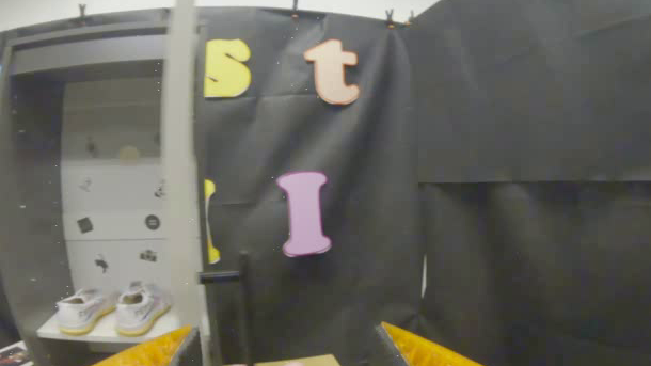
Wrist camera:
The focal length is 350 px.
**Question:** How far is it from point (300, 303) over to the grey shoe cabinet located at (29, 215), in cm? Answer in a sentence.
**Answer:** Going straight from point (300, 303) to the grey shoe cabinet located at (29, 215) covers 91.1 cm.

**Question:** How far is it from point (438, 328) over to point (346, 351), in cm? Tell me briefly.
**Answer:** Going straight from point (438, 328) to point (346, 351) covers 36.6 cm.

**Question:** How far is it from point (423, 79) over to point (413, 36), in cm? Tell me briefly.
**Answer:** Going straight from point (423, 79) to point (413, 36) covers 21.3 cm.

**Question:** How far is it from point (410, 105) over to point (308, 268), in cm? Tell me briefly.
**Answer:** Going straight from point (410, 105) to point (308, 268) covers 77.9 cm.

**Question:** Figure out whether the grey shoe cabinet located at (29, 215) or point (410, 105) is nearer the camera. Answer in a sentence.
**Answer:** Checking point (410, 105) against the grey shoe cabinet located at (29, 215), the one with less depth is the grey shoe cabinet located at (29, 215).

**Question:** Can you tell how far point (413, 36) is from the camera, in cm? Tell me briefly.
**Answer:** The range from the camera to point (413, 36) is 122.1 cm.

